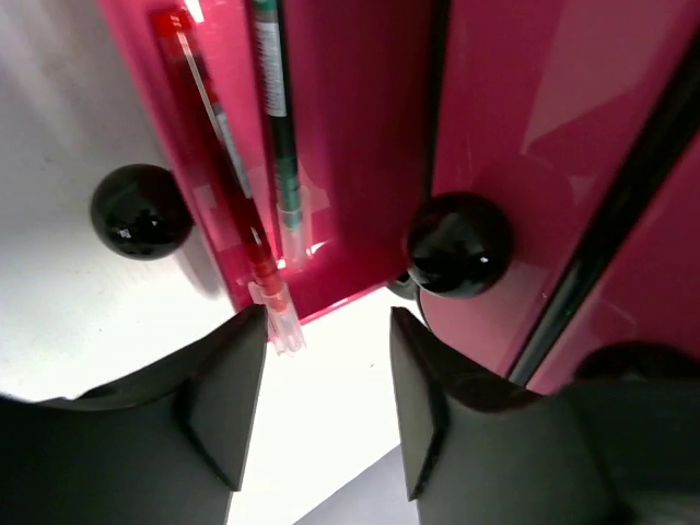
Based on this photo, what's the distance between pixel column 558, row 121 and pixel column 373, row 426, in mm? About 518mm, straight-line.
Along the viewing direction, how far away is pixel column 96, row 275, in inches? 6.9in, roughly.
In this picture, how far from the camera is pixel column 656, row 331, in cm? About 9.4cm from the camera.
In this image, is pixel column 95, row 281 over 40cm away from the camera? No.
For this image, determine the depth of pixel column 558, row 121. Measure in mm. Somewhere near 92mm.
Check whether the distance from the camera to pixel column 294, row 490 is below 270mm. No.
